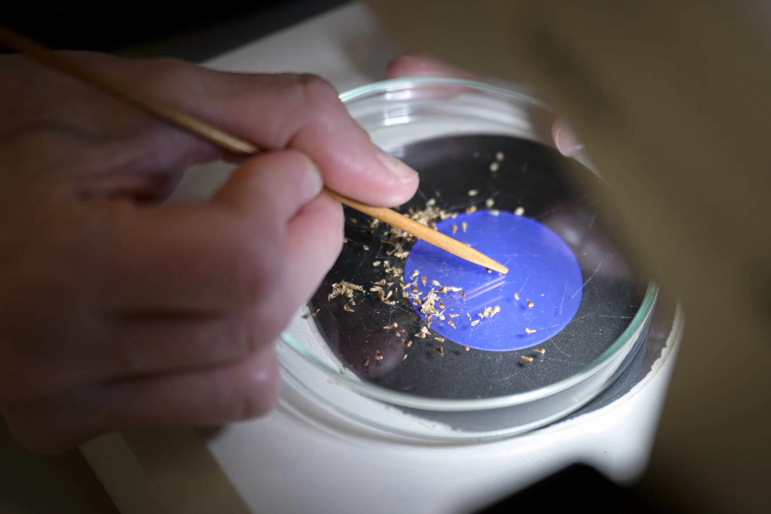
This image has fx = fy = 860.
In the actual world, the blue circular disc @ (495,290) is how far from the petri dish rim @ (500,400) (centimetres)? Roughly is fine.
4
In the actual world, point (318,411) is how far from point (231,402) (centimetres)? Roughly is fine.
3
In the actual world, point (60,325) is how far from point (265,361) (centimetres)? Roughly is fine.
4
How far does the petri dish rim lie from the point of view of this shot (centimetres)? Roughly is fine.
19
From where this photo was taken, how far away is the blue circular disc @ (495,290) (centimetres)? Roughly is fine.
23
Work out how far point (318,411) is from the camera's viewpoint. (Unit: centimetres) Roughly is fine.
21
